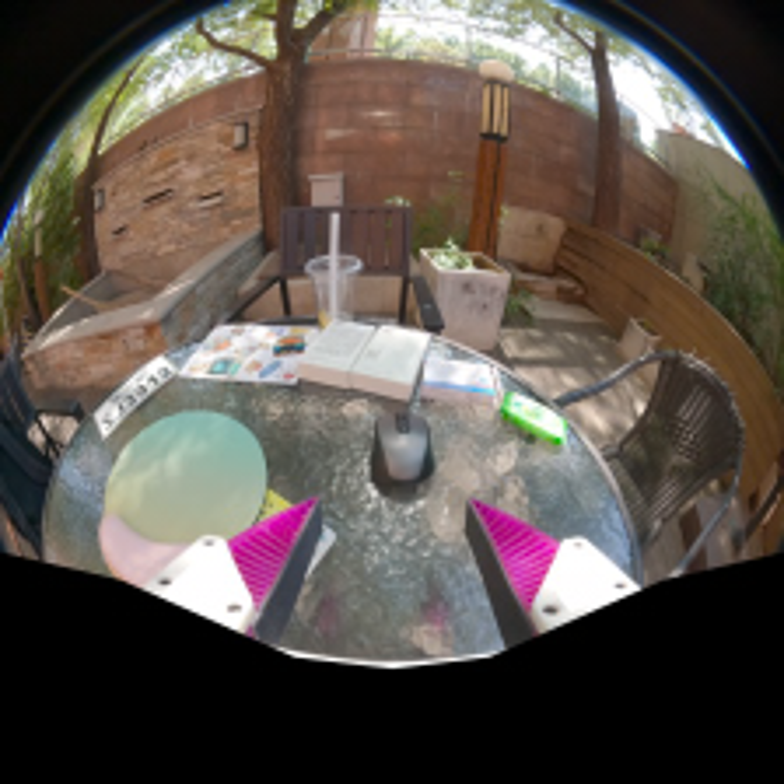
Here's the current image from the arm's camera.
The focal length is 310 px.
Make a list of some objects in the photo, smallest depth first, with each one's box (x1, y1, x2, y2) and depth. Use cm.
1. yellow sticky note: [259, 490, 290, 518]; 25.8 cm
2. round pastel mouse pad: [105, 410, 266, 542]; 26.7 cm
3. black computer mouse: [371, 413, 434, 494]; 27.6 cm
4. green plastic packet: [500, 392, 567, 444]; 35.4 cm
5. open book: [298, 322, 430, 402]; 39.9 cm
6. clear plastic cup: [304, 256, 364, 329]; 45.3 cm
7. brown wooden chair: [228, 206, 444, 332]; 100.6 cm
8. white stone planter: [420, 248, 511, 350]; 159.6 cm
9. white stone planter: [620, 318, 662, 385]; 178.9 cm

